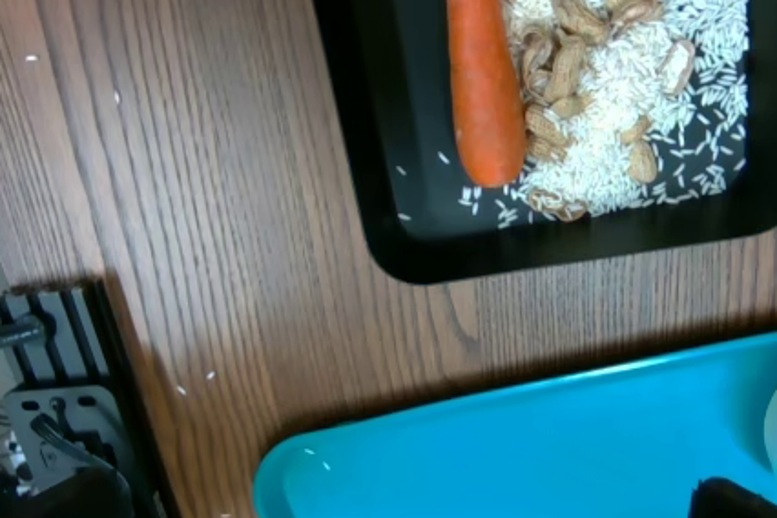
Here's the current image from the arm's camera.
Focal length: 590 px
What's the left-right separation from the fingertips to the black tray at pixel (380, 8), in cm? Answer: left by 1.3
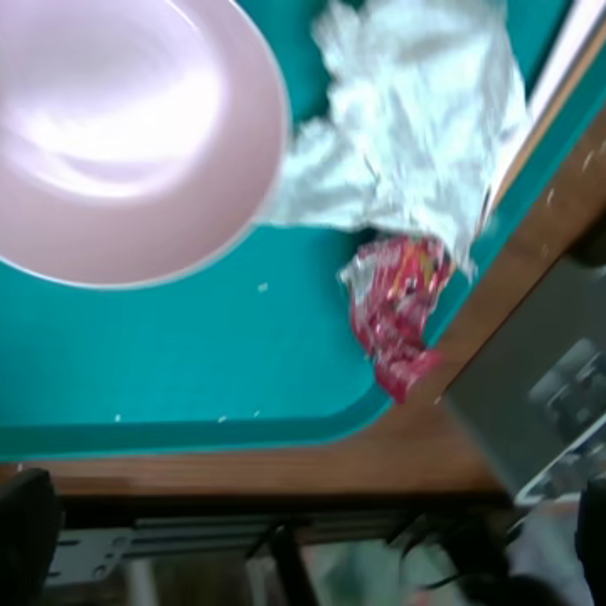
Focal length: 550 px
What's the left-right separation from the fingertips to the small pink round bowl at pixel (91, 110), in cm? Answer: left by 8.9
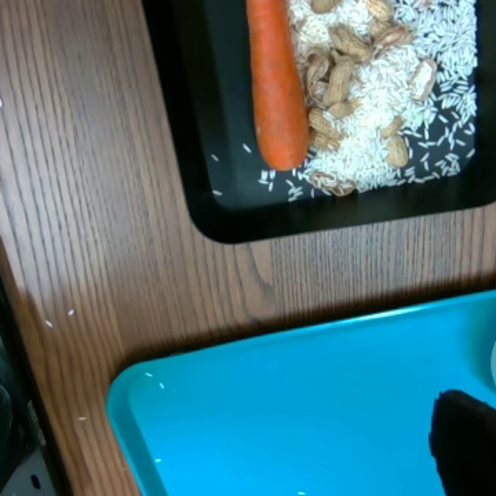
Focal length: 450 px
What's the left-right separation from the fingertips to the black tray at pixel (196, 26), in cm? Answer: left by 1.4
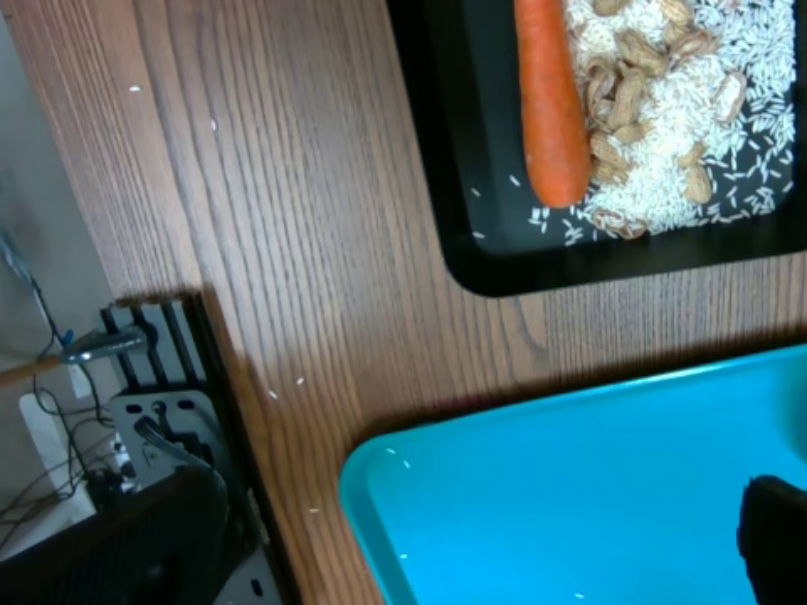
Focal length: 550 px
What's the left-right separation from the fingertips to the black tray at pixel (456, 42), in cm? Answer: left by 1.3
